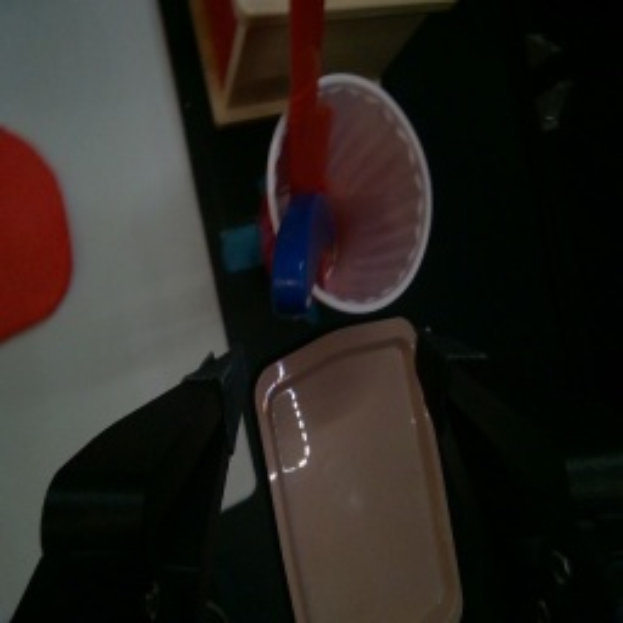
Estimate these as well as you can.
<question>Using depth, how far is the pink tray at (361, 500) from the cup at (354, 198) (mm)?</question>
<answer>190 millimetres</answer>
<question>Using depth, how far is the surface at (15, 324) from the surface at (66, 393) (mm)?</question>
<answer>44 millimetres</answer>
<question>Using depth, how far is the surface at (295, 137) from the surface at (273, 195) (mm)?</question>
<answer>37 millimetres</answer>
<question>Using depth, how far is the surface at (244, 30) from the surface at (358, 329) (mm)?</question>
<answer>193 millimetres</answer>
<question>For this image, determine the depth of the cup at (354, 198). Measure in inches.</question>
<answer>11.6 inches</answer>
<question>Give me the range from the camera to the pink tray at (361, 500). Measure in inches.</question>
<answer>12.9 inches</answer>
